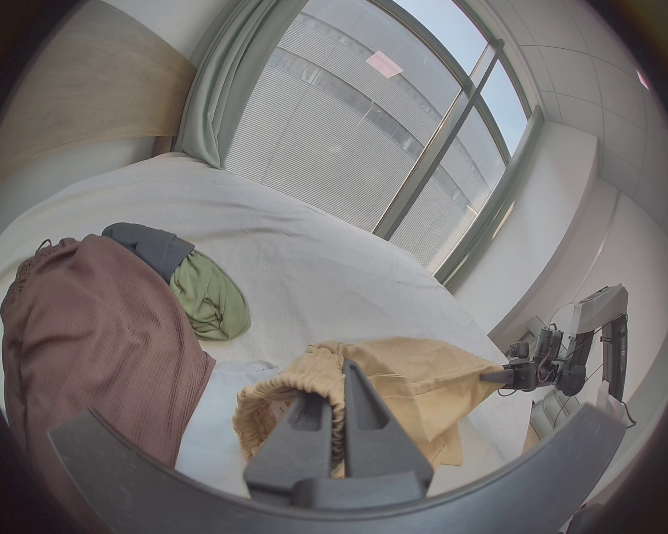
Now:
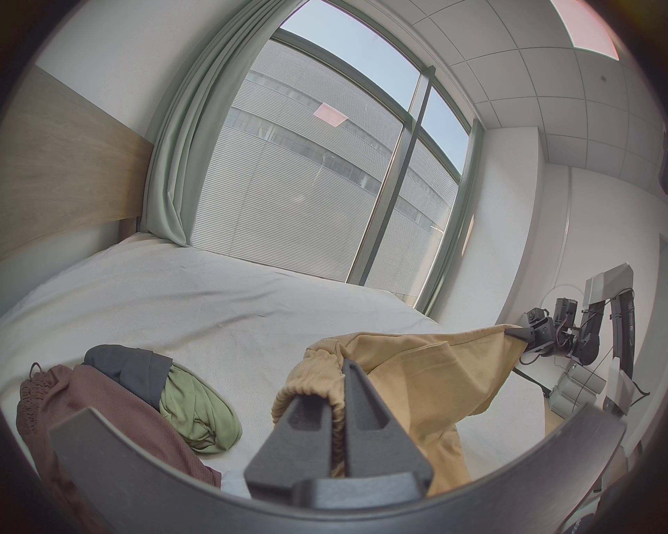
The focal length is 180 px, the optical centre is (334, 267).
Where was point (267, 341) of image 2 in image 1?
[290, 255]
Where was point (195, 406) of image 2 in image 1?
[209, 286]
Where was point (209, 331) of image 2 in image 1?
[235, 234]
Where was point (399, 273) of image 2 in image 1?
[426, 238]
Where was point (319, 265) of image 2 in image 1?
[348, 210]
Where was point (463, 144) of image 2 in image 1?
[521, 127]
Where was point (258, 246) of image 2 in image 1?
[290, 180]
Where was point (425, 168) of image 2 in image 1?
[474, 142]
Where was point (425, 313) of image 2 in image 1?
[443, 283]
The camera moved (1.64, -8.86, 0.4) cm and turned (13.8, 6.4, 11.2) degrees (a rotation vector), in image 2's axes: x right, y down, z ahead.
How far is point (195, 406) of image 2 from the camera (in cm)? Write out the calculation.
Same point in image 1: (209, 286)
Lens distortion: too large to triangulate
Depth by eye ≈ 17.3 cm
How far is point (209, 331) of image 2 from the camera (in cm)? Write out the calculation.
Same point in image 1: (235, 234)
Lens distortion: too large to triangulate
Depth by eye ≈ 36.6 cm
